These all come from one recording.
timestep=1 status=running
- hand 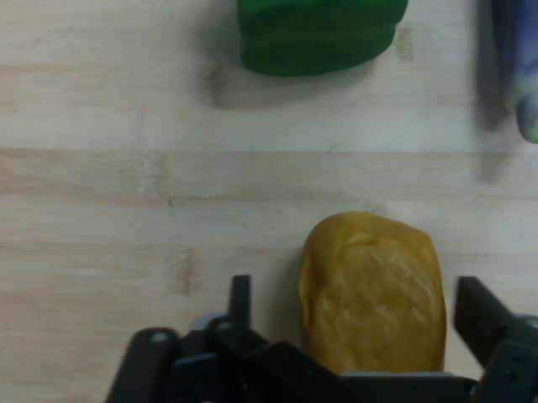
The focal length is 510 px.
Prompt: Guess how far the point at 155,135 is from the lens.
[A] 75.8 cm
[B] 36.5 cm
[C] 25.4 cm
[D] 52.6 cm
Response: [C] 25.4 cm

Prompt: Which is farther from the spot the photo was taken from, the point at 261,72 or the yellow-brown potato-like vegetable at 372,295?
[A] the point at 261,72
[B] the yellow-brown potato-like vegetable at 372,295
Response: [A] the point at 261,72

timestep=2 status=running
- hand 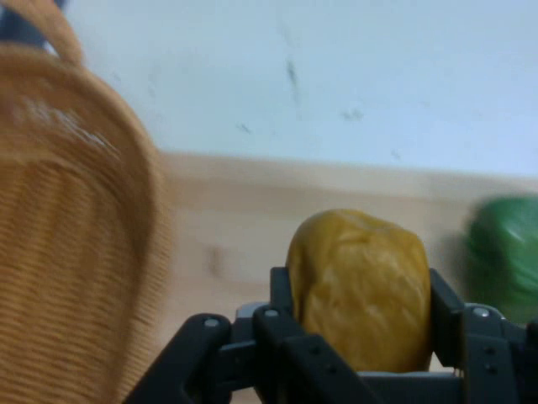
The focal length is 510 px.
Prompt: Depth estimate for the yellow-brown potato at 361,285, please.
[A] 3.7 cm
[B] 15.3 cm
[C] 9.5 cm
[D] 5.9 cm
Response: [B] 15.3 cm

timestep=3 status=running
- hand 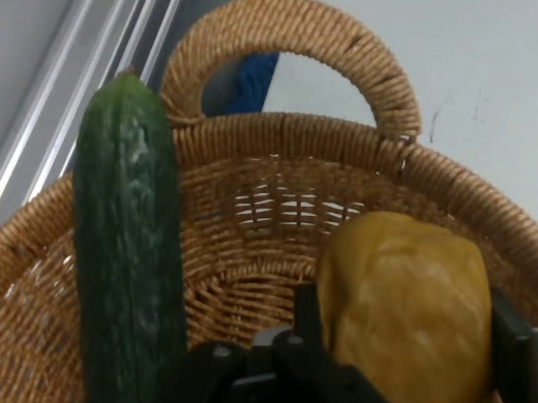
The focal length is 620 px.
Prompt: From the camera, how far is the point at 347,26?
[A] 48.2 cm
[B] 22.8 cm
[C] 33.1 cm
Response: [B] 22.8 cm

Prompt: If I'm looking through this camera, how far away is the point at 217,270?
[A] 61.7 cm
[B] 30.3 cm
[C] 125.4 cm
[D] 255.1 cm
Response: [B] 30.3 cm

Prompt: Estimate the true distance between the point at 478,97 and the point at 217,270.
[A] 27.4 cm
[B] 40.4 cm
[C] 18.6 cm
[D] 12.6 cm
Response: [C] 18.6 cm

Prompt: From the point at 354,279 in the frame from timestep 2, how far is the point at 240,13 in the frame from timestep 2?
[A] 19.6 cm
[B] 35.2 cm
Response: [B] 35.2 cm

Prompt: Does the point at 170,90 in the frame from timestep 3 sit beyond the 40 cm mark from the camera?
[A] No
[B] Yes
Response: [A] No

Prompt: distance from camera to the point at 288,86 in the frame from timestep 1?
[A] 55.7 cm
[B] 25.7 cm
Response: [B] 25.7 cm

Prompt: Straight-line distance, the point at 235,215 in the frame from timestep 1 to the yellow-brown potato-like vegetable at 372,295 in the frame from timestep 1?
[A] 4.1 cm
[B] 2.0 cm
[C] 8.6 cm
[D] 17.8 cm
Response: [C] 8.6 cm

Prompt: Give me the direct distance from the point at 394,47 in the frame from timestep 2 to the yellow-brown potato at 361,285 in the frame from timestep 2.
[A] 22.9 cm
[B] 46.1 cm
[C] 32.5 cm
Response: [C] 32.5 cm

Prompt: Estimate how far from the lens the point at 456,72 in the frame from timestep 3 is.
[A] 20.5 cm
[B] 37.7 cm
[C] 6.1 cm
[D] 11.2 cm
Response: [B] 37.7 cm

